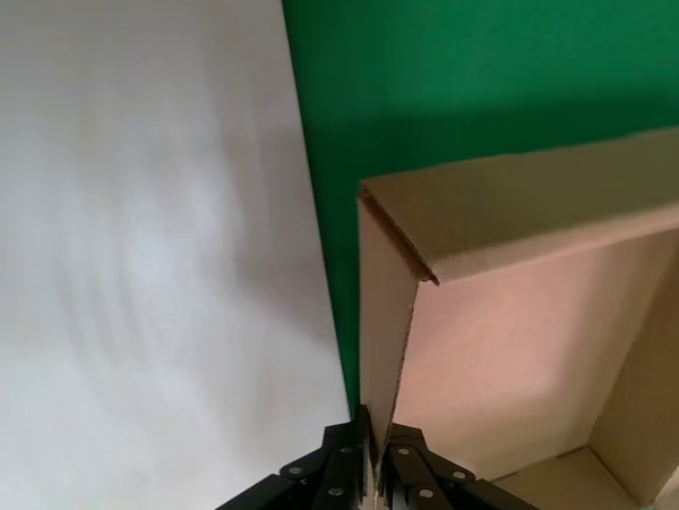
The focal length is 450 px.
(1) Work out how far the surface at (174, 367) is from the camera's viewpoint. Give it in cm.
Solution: approximately 20.8 centimetres
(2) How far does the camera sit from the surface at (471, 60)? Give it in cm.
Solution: approximately 18.4 centimetres
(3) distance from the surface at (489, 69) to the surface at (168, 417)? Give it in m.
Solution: approximately 0.218 metres
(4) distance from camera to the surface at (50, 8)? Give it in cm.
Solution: approximately 15.3 centimetres
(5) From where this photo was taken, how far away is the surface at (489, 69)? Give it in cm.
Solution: approximately 18.7 centimetres
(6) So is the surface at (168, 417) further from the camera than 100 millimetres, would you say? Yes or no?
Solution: yes
